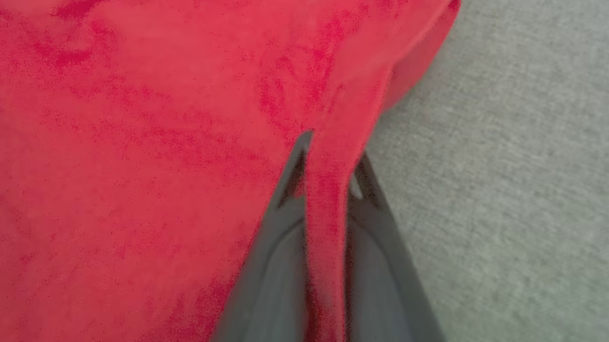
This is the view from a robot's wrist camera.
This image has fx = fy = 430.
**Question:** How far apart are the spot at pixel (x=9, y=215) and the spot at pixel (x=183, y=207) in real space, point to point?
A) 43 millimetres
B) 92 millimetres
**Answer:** A

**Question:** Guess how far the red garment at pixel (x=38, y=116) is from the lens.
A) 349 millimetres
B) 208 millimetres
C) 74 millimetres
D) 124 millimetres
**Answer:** D

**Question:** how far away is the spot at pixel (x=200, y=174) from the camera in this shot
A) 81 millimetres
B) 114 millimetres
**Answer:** B

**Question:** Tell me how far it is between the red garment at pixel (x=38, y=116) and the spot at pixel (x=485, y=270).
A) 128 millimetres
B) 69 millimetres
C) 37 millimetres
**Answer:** A

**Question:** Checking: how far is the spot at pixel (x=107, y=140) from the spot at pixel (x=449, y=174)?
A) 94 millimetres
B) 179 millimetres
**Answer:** A

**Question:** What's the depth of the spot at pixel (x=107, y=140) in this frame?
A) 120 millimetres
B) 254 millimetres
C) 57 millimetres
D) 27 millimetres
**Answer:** A

